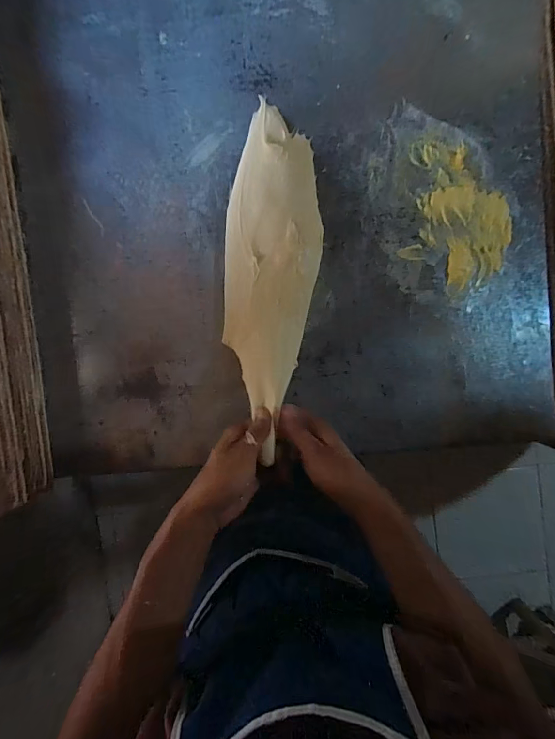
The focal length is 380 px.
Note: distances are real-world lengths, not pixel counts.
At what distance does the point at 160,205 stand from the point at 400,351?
363 mm

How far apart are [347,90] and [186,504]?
1.732 ft

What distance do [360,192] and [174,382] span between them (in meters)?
0.345

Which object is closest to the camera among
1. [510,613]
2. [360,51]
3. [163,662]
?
[163,662]

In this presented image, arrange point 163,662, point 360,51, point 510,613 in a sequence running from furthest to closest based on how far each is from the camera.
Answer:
point 510,613, point 360,51, point 163,662

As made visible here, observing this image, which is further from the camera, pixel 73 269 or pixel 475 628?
pixel 73 269

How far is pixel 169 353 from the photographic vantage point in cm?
50.1

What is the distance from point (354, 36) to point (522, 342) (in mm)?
443

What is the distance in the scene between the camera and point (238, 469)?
0.379 m

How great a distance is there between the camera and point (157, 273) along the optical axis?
49.3 cm

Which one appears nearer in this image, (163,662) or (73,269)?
(163,662)

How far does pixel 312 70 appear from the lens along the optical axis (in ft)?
1.583

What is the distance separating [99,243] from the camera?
48.6cm

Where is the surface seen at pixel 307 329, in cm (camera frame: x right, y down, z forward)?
(3.9, -5.2, 49.4)

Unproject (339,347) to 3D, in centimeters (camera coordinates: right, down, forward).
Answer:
(8.0, -2.8, 49.5)

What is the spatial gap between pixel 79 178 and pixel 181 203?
0.132m

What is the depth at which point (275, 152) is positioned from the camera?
18.52 inches

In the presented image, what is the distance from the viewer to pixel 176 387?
50.6cm

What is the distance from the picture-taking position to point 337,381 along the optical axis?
0.496 metres

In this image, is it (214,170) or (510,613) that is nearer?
(214,170)

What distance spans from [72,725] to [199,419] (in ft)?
1.006

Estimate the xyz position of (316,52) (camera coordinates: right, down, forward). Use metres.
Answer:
(0.050, -0.401, 0.480)

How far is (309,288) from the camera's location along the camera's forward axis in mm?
481
